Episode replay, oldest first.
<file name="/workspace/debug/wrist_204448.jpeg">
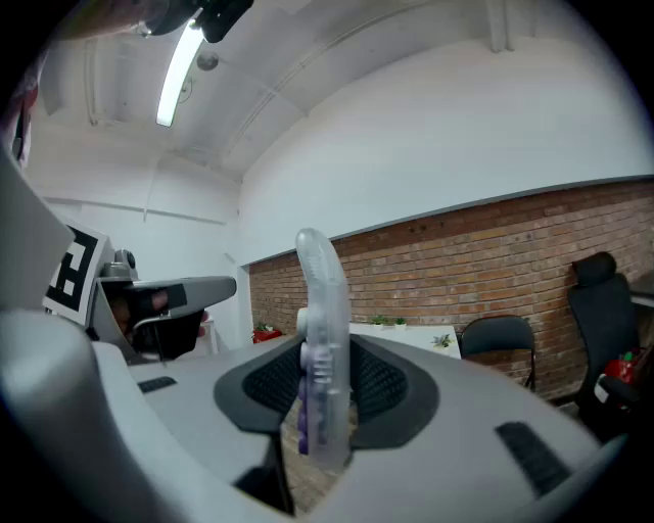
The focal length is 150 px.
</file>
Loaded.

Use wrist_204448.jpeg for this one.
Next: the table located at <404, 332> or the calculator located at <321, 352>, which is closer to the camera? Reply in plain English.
The calculator sits closer.
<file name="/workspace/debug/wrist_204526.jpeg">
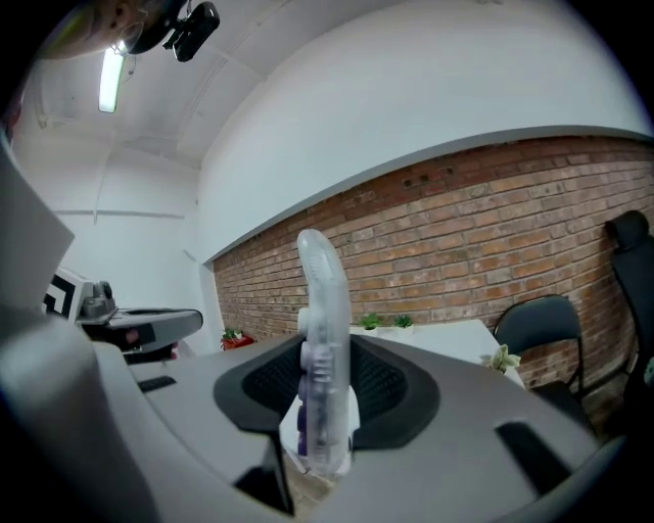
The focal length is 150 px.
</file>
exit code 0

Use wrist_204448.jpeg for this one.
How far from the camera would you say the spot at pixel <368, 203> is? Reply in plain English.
Somewhere near 96.3 cm.
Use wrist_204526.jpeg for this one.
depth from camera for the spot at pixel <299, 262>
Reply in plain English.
Approximately 93.1 cm.
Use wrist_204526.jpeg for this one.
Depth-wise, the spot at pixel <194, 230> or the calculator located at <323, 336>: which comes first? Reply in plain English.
I'd say the calculator located at <323, 336>.
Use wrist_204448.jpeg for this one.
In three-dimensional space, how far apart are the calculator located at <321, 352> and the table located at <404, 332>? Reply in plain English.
I get 93.9 cm.
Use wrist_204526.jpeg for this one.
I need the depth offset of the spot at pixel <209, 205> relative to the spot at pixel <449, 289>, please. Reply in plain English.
Just about 93.4 cm.
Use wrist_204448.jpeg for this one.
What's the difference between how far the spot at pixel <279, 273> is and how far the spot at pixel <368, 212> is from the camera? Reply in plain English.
Depth difference is 80.8 cm.
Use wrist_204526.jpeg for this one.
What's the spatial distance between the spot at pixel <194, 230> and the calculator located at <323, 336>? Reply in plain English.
Roughly 250.2 cm in a straight line.
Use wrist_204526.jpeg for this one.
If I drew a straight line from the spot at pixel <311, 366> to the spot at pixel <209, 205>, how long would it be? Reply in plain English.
It comes to 202.1 cm.
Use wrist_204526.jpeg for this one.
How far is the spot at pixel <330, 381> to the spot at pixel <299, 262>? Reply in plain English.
Best guess: 86.6 cm.
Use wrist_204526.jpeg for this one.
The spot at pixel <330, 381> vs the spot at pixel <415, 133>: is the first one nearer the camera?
yep
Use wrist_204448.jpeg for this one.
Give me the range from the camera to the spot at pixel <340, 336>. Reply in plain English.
It's about 9.1 cm away.
